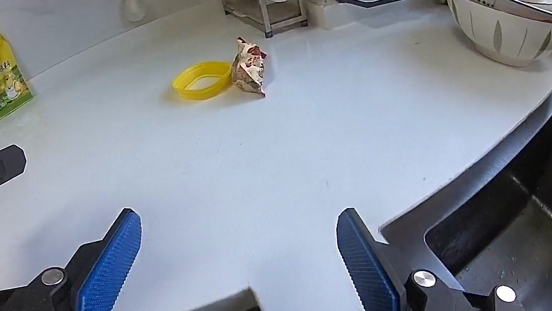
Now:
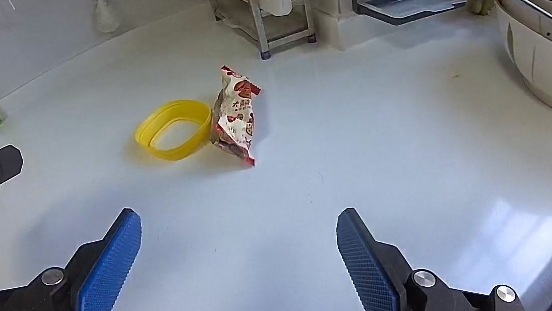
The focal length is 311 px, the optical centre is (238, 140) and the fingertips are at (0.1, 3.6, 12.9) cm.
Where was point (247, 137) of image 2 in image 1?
[259, 78]
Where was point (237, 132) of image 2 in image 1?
[253, 73]
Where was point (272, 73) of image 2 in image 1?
[274, 49]
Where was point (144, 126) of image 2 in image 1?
[178, 78]
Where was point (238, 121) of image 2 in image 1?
[253, 67]
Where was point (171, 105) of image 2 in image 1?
[197, 66]
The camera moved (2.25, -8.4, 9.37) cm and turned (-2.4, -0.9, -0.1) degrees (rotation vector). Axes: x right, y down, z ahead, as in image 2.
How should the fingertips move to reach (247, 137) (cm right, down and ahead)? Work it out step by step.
In image 1: (259, 78)
Lens distortion: small
Corrected for the turn = (259, 78) rotated by (2.4, 0.9, 0.1) degrees = (264, 64)
Parallax in y = 64 - 137 = -73 px
Pixels from centre = 64 - 140 = -76 px
Depth = (focal length × move down - pixels from centre × move ahead) / parallax = (311 × (-8.4) - (-76) × 9.37) / (-73) = (-2612.4 - (-712.12)) / (-73) = -1900.28 / (-73) = 26.0 cm
Right of the camera = (x - centre x) × depth / focal length = (247 - 238) × 26.0 / 311 = 0.8 cm
Down from the camera = (y - centre y) × depth / focal length = (137 - 140) × 26.0 / 311 = -0.3 cm
Offset = (right, down, depth) - fingertips = (0.8, -0.3, 26.0) - (0.1, 3.6, 12.9) = (0.7, -3.9, 13.1) cm
Between the fingers? no
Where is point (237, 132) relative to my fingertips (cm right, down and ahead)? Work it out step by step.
In image 1: (253, 73)
Lens distortion: small
Corrected for the turn = (253, 73) rotated by (2.4, 0.9, 0.1) degrees = (258, 59)
Parallax in y = 59 - 132 = -73 px
Pixels from centre = 59 - 140 = -81 px
Depth = (focal length × move down - pixels from centre × move ahead) / parallax = (311 × (-8.4) - (-81) × 9.37) / (-73) = (-2612.4 - (-758.97)) / (-73) = -1853.43 / (-73) = 25.4 cm
Right of the camera = (x - centre x) × depth / focal length = (237 - 238) × 25.4 / 311 = -0.1 cm
Down from the camera = (y - centre y) × depth / focal length = (132 - 140) × 25.4 / 311 = -0.7 cm
Offset = (right, down, depth) - fingertips = (-0.1, -0.7, 25.4) - (0.1, 3.6, 12.9) = (-0.2, -4.3, 12.5) cm
Between the fingers? no
